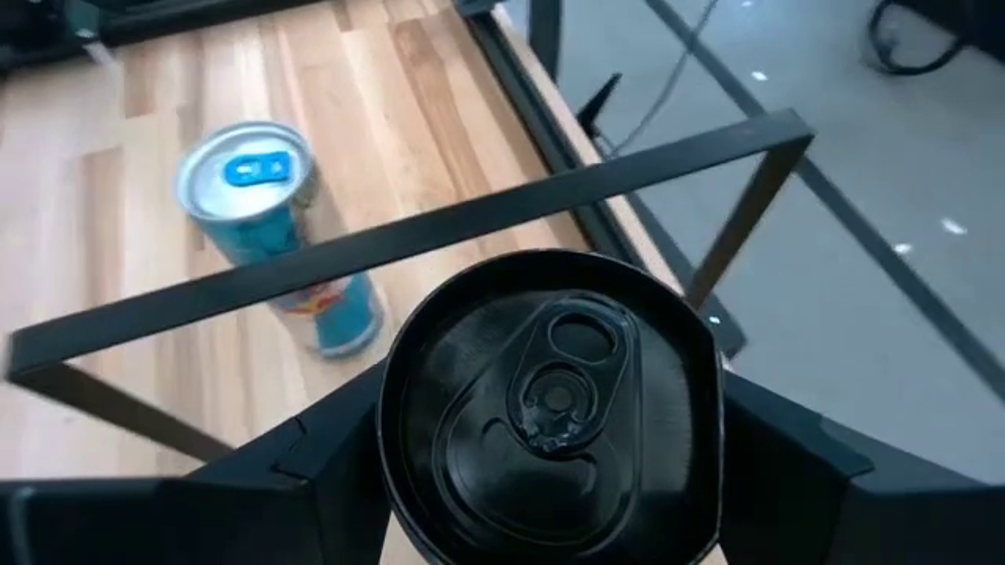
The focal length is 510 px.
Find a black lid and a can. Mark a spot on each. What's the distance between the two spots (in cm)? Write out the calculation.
Black lid: pixel (550, 422), depth ≈ 7.6 cm
Can: pixel (248, 185), depth ≈ 19.1 cm
Gap in the image plane ≈ 11.8 cm
Depth gap = 19.1 − 7.6 = 11.5 cm
Distance = √(gap in the image plane² + depth gap²) = √(11.8² + 11.5²) = 16.5 cm
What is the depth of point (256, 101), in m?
0.41
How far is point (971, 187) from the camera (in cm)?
140.1
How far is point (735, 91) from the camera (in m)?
1.62
